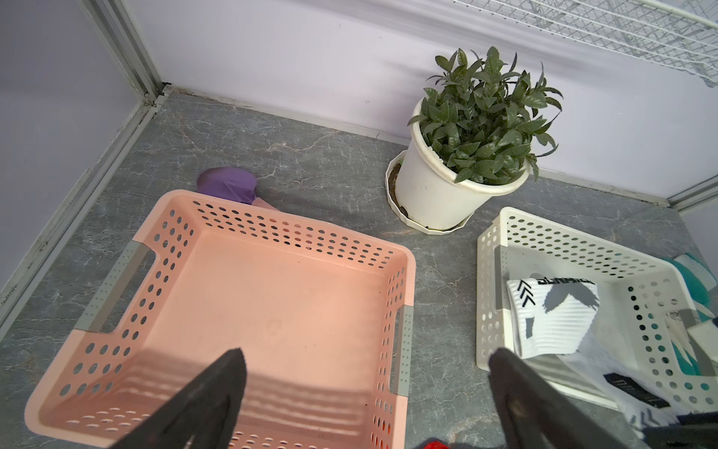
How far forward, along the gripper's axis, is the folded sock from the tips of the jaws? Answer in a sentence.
The folded sock is 176 mm ahead.

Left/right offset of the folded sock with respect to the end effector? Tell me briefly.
For the folded sock: 244 mm to the right.

